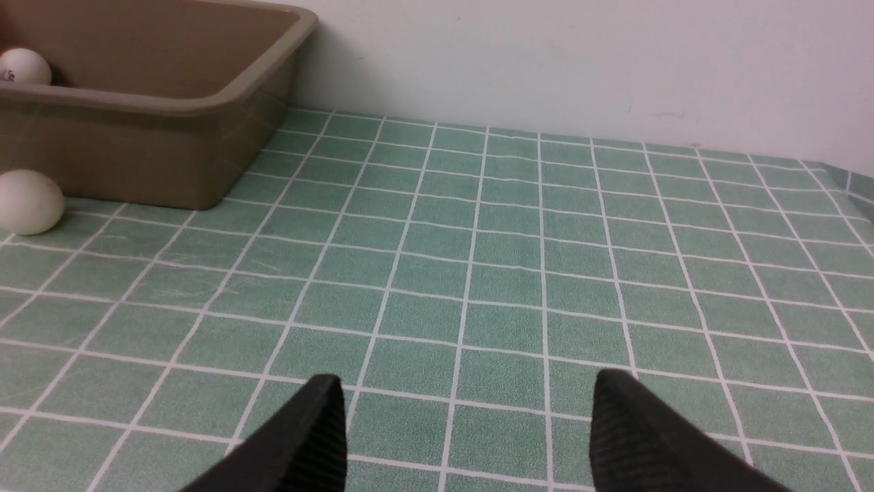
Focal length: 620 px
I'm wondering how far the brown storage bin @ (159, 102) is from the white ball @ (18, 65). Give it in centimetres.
26.6 cm.
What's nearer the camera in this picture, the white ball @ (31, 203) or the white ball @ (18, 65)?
The white ball @ (31, 203).
